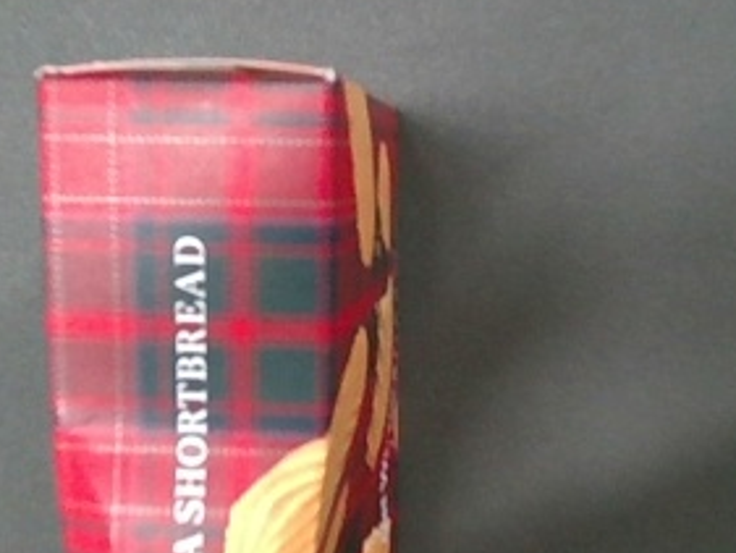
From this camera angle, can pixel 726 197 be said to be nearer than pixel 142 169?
No

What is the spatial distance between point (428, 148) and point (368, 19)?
0.031 meters

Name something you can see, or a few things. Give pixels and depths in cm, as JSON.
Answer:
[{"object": "box", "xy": [229, 504], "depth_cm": 13.0}]

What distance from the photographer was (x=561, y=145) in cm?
23.0

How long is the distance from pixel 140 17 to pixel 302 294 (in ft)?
0.425

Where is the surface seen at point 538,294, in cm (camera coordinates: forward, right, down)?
(23.3, 3.9, 0.4)

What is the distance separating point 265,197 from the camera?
127 millimetres

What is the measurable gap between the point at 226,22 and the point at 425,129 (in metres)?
0.050

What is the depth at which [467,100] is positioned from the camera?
9.07 inches

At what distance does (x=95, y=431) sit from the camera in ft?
0.426

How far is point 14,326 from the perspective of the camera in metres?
0.243

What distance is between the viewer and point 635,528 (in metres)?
0.235

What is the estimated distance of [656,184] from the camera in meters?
0.229

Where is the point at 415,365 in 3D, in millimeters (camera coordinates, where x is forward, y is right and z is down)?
(236, 11, 21)

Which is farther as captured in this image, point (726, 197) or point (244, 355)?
point (726, 197)

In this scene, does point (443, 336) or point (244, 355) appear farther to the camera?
point (443, 336)

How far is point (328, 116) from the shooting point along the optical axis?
12.7cm

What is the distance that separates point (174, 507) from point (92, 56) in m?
0.137
